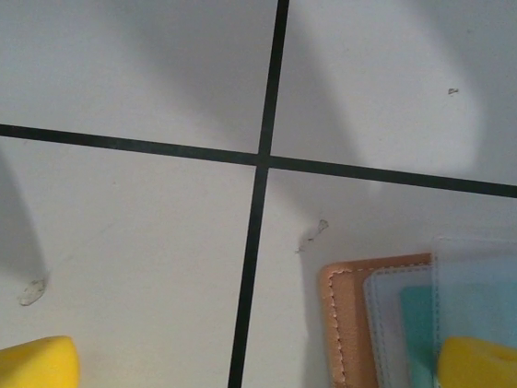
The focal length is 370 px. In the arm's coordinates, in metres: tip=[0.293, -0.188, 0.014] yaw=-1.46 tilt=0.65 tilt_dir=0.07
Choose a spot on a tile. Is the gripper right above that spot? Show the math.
Tile: at (168, 71)
Where the gripper would land: (255, 349)
Gap right in the image: about -0.028 m
Gap up in the image: about 0.088 m
Image right, in the arm's axes = (cos(yaw), sin(yaw)) = (cos(-1.46), sin(-1.46)) = (0.111, -0.994)
Image up, in the arm's axes = (-sin(yaw), cos(yaw)) = (0.994, 0.111)
Move = gap right * image right + gap up * image up = -0.028 * (0.111, -0.994) + 0.088 * (0.994, 0.111) = (0.084, 0.038) m
New position = tip + move = (0.293, -0.188) + (0.084, 0.038) = (0.377, -0.150) m
Length of the move = sqrt(0.084^2 + 0.038^2) = 0.092 m
Lined up (within 0.02 m)? 0.092 >= 0.02, so no
